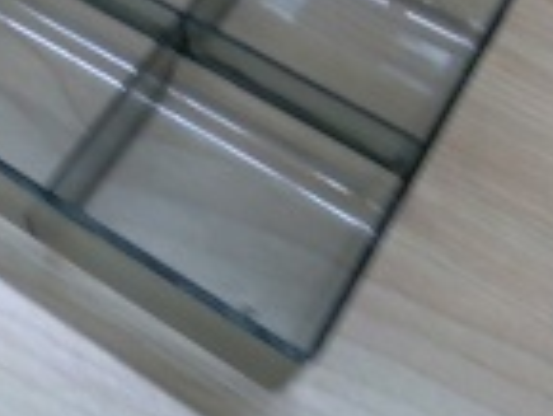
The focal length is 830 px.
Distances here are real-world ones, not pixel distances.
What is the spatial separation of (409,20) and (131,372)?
11.9 centimetres

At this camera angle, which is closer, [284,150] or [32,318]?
[32,318]

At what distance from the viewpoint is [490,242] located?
20.8 centimetres

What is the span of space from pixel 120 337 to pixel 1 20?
9.0 cm

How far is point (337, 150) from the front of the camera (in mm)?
208

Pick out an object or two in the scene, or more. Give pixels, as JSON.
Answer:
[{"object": "smoky clear plastic divided box", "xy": [135, 28]}]

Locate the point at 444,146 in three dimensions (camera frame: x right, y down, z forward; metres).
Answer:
(0.041, -0.016, 0.216)

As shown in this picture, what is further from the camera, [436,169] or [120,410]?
[436,169]

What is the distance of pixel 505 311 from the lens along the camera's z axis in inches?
7.94

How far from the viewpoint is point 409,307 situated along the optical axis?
0.198 meters

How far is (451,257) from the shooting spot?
204mm

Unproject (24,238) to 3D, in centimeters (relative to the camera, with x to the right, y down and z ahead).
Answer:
(-5.9, 0.7, 19.0)

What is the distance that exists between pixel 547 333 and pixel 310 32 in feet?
0.303

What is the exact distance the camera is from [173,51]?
0.677 ft

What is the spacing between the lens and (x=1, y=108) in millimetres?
200

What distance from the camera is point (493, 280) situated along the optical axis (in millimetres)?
204

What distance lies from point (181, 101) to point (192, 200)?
0.088 ft
